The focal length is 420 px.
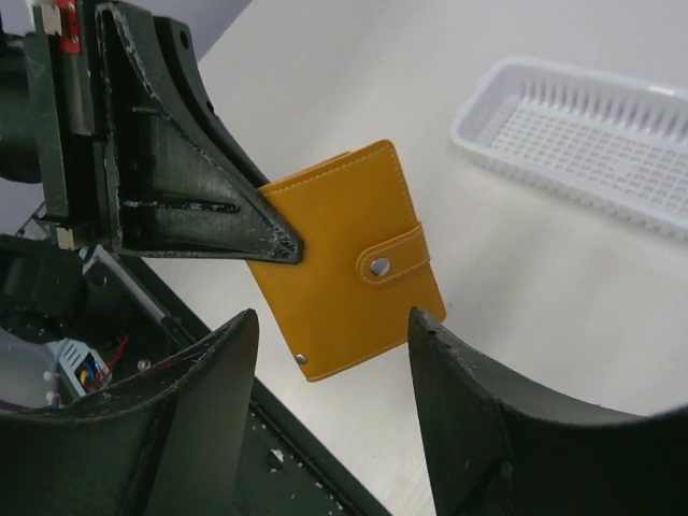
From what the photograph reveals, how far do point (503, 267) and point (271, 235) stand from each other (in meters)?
0.229

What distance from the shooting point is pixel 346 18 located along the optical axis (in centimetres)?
55.8

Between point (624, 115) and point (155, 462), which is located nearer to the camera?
point (155, 462)

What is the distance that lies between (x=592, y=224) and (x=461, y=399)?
1.010 feet

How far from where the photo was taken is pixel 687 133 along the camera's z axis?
328 millimetres

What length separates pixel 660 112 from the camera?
0.328 metres

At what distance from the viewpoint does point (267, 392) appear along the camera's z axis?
15.15 inches

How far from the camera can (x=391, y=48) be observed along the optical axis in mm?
502

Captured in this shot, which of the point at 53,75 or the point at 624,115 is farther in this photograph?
the point at 624,115

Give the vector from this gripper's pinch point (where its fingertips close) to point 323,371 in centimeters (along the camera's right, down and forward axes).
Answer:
(-0.7, 3.7, 6.8)

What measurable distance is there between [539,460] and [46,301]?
42.7cm

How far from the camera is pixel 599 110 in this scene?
359 mm

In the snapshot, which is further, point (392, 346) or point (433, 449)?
point (392, 346)

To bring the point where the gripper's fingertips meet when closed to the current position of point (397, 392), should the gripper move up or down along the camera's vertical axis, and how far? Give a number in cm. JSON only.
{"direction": "down", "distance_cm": 8.6}

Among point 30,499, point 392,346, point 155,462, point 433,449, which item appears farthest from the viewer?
point 392,346

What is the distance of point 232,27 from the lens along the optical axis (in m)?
0.658

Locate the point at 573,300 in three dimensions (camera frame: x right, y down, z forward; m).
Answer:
(0.174, 0.030, 0.318)

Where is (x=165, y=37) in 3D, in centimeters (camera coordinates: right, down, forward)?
(-7.7, -9.7, 18.0)

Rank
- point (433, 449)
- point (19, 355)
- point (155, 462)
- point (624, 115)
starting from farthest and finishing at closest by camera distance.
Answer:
point (19, 355) → point (624, 115) → point (433, 449) → point (155, 462)

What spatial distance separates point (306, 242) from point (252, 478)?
258 mm

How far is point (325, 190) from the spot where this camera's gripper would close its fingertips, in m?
0.063

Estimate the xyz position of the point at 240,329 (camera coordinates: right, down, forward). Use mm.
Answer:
(-30, 20, 121)

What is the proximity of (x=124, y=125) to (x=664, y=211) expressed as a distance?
328 mm

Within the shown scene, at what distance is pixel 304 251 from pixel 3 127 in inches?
5.29

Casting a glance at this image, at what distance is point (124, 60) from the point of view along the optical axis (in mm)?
163

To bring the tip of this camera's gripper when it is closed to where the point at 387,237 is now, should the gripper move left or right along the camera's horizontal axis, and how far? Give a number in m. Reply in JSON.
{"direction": "right", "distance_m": 0.024}

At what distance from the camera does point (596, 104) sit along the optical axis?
1.177 feet
